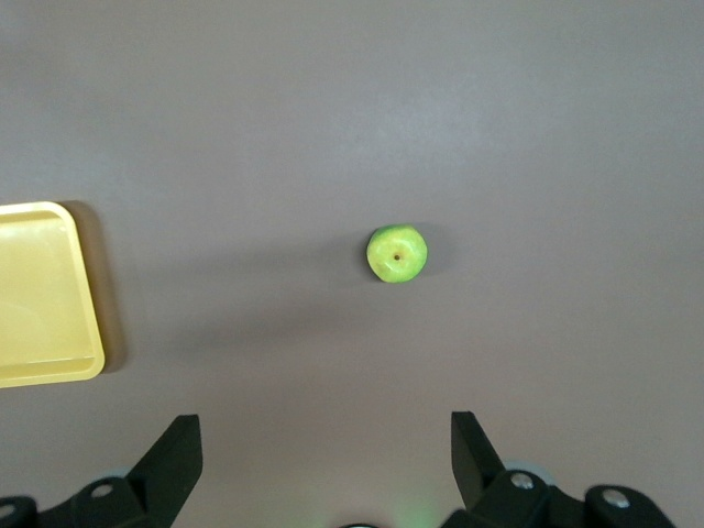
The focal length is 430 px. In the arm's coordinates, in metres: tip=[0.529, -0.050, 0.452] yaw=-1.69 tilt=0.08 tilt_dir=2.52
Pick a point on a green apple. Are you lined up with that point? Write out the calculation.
Green apple: at (397, 253)
Where the gripper would land: (355, 248)
Gap right in the picture ~ 0.056 m
Gap up in the picture ~ 0.003 m
Picture right, in the arm's axes = (cos(yaw), sin(yaw)) = (cos(-1.69), sin(-1.69)) = (-0.119, -0.993)
Picture up, in the arm's axes = (-sin(yaw), cos(yaw)) = (0.993, -0.119)
Move = gap right * picture right + gap up * picture up = 0.056 * (-0.119, -0.993) + 0.003 * (0.993, -0.119) = (-0.004, -0.056) m
New position = tip + move = (0.529, -0.050) + (-0.004, -0.056) = (0.525, -0.106) m
Length of the move = sqrt((-0.004)**2 + (-0.056)**2) = 0.056 m
Lined up (within 0.02 m)? 0.056 >= 0.02, so no
